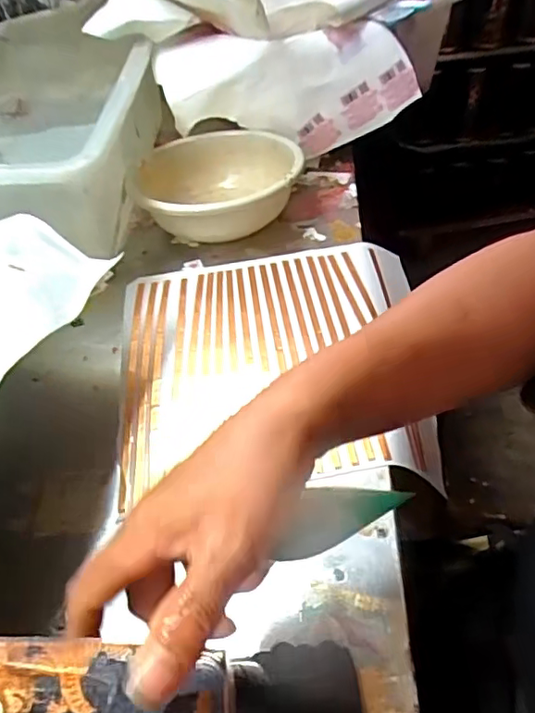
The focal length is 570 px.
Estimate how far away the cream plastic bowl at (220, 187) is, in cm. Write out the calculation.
Endpoints: (136, 185), (302, 171)
Real span ≈ 19.4 cm
Span in the image = √((302 - 136)² + (185 - 171)²) = 167 px
Depth = focal length · real span / span in the image = 570 · 19.4 / 167 = 66.2 cm
